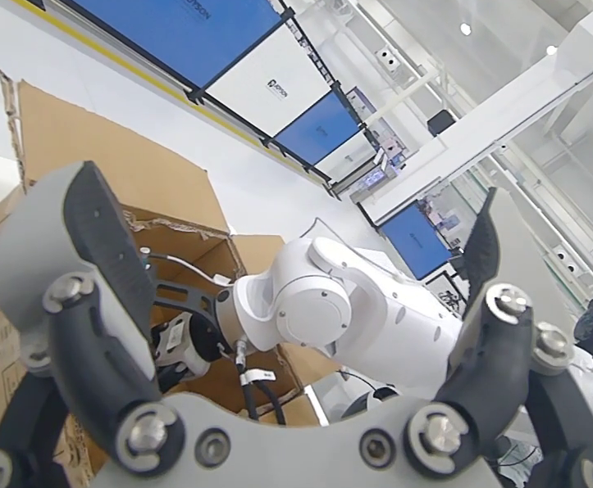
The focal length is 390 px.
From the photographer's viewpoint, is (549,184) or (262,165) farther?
(549,184)

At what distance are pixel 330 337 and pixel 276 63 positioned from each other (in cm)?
349.3

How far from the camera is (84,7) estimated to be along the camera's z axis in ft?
6.945

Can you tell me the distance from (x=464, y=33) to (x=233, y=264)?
696.7 centimetres

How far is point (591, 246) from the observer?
247.90 inches

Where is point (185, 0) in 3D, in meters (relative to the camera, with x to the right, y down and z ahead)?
(-0.760, -1.650, 2.405)

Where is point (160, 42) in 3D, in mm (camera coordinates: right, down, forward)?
(-990, -1442, 2606)

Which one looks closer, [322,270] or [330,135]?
[322,270]

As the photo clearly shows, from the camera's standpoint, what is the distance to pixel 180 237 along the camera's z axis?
20.18 inches

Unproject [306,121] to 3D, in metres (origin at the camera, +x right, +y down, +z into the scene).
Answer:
(0.122, -1.424, 4.432)

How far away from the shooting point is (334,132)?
495.1cm

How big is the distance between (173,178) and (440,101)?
22.352ft

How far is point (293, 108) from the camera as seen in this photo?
4.166m

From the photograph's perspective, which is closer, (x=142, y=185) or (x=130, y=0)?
(x=142, y=185)

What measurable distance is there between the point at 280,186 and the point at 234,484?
13.317ft

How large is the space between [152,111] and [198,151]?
43.1cm

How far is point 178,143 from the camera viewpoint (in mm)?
2540

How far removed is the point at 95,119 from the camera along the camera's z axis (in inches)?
16.89

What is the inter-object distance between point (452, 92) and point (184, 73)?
493.9 centimetres

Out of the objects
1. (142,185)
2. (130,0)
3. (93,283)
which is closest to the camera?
(93,283)

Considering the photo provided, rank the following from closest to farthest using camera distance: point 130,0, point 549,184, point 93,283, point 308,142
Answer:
point 93,283
point 130,0
point 308,142
point 549,184

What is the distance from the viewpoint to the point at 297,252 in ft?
1.390

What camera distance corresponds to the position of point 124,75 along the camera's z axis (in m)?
2.380
